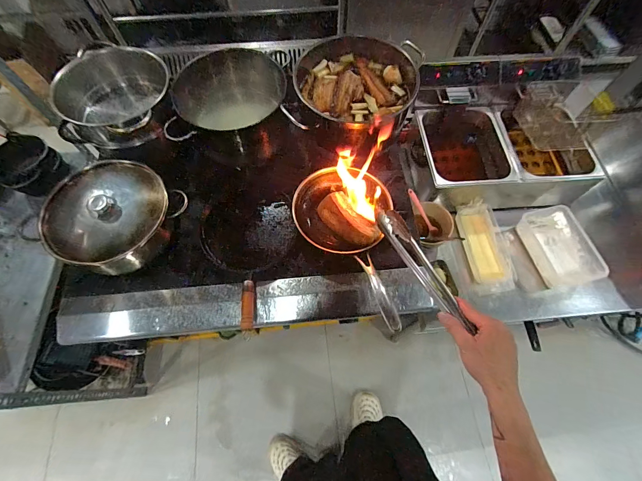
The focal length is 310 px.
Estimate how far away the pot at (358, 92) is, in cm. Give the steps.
Endpoints: (293, 84), (420, 84)
Physical size ~ 34.2 cm
Apparent size = 420 - 293 = 127 px
Distance = focal length * physical size / apparent size = 310 * 34.2 / 127 = 83.5 cm
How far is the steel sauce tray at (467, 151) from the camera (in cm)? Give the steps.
Endpoints: (416, 112), (518, 179)
Physical size ~ 41.0 cm
Apparent size = sqrt((518 - 416)**2 + (179 - 112)**2) = 122 px
Distance = focal length * physical size / apparent size = 310 * 41.0 / 122 = 104.2 cm
